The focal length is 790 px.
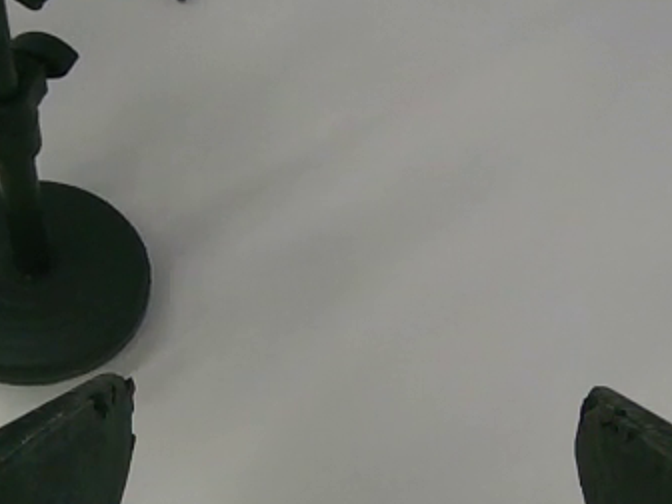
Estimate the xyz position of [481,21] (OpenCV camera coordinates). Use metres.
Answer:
(0.105, -0.166, 0.572)

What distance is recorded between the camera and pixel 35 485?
0.348 ft

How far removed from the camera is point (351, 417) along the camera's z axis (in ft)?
1.385

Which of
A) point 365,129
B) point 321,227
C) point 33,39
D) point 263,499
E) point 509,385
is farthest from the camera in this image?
point 365,129

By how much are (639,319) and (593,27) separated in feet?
0.773

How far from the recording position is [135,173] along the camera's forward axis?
48.5cm

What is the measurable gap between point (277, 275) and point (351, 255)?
0.046 meters

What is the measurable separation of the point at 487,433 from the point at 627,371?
0.315 feet

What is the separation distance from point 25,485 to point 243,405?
0.321 metres

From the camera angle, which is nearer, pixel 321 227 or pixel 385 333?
pixel 385 333

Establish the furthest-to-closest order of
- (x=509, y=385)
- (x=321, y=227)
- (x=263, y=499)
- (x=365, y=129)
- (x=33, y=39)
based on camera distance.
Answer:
(x=365, y=129) → (x=321, y=227) → (x=509, y=385) → (x=263, y=499) → (x=33, y=39)

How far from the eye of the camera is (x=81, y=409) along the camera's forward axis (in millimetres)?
127

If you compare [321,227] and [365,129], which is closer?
[321,227]

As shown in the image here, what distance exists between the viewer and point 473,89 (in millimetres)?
541

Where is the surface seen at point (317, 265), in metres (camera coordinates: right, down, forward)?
(-0.011, 0.008, 0.466)

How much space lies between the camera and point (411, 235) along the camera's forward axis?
481 mm

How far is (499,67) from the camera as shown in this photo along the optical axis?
21.76 inches

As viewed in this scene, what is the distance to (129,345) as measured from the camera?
0.432 metres

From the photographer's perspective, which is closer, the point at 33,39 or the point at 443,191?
the point at 33,39

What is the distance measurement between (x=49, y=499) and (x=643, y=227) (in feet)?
1.507

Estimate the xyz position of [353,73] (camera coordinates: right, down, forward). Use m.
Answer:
(0.012, -0.120, 0.538)

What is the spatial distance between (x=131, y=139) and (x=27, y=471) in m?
0.413

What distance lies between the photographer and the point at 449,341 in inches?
17.68
